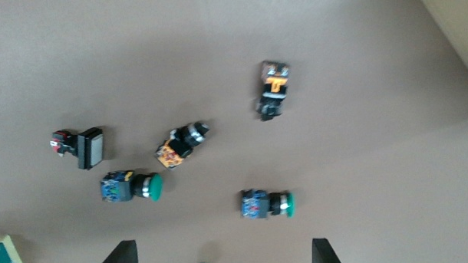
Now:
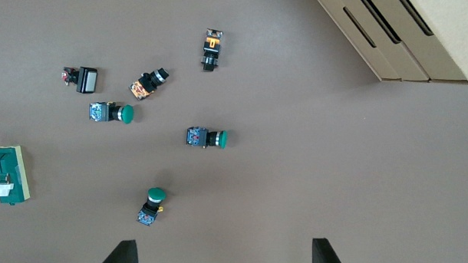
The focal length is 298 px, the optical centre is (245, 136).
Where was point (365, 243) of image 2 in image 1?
out of view
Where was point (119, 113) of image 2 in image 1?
[144, 188]
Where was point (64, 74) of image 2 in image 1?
[55, 143]
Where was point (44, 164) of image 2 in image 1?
[49, 252]
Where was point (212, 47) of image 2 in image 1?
[275, 91]
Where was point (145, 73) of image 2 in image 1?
[176, 133]
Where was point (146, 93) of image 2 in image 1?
[181, 161]
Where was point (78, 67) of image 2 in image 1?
[74, 131]
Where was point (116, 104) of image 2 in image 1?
[136, 172]
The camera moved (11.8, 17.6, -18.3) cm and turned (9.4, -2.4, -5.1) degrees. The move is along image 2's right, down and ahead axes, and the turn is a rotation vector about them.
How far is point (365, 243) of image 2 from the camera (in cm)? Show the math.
Match in image 1: out of view, so can't triangulate
Depth by eye ~ 67.4 cm
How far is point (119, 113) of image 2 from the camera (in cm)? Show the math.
Match in image 1: (144, 188)
Lens distortion: small
With the camera's turn undone = (144, 188) rotated by (-9.4, 2.4, 5.1) degrees = (147, 230)
Shift in y = 230 - 113 = 117 px
Pixels from centre = 230 - 136 = 94 px
Depth = (focal length * move down - pixels from centre * move ahead) / shift = (298 * 17.6 - 94 * (-18.3)) / 117 = (5244.8 - (-1720.2)) / 117 = 6965 / 117 = 59.5 cm
